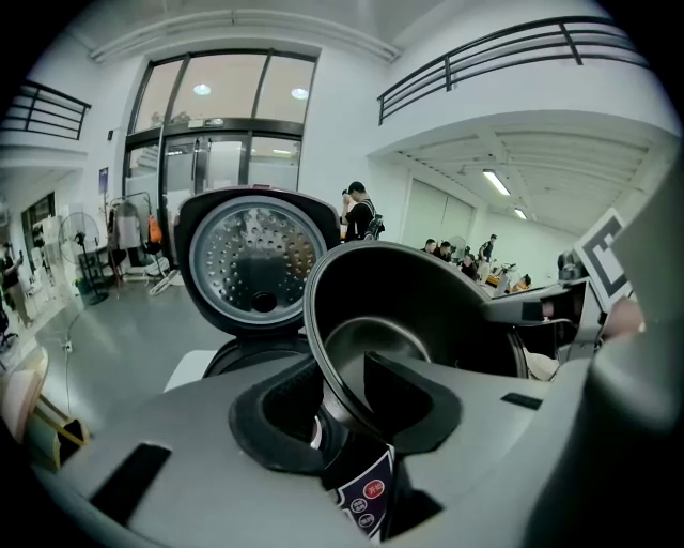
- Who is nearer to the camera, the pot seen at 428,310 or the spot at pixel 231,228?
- the pot seen at 428,310
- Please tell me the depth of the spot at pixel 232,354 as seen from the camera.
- 252mm
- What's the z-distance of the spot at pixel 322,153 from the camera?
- 2398mm
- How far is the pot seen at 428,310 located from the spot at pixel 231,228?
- 290mm
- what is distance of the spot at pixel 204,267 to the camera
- 210mm
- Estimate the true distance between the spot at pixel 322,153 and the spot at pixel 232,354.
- 3096mm
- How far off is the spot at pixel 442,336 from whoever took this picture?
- 164mm
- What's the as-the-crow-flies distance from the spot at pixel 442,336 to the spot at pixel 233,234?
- 313mm
